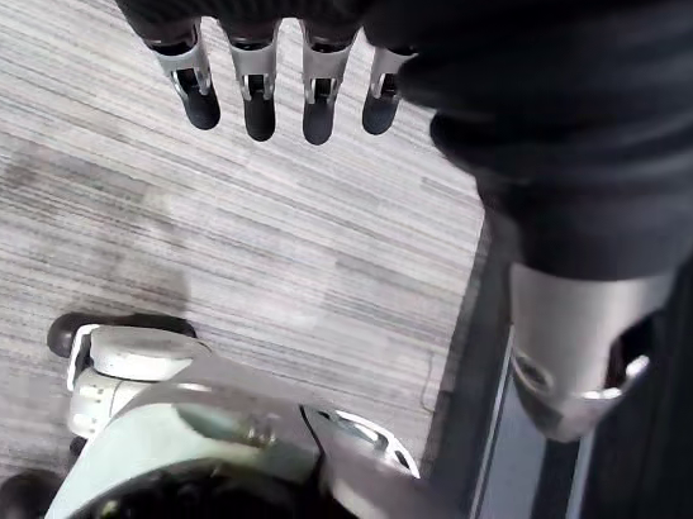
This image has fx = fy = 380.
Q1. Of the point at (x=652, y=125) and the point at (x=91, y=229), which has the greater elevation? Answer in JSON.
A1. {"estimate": "point at (x=652, y=125)"}

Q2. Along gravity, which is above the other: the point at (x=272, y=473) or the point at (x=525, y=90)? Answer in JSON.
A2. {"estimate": "point at (x=525, y=90)"}

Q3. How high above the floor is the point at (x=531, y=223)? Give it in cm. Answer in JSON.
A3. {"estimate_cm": 53.3}

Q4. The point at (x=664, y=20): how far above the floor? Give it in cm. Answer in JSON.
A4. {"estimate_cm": 55.8}

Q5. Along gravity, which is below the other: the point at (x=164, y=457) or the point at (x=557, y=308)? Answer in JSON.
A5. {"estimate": "point at (x=164, y=457)"}

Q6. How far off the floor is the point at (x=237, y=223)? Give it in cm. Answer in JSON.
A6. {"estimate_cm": 0.0}

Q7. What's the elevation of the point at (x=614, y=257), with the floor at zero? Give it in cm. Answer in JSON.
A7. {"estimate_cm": 53.9}

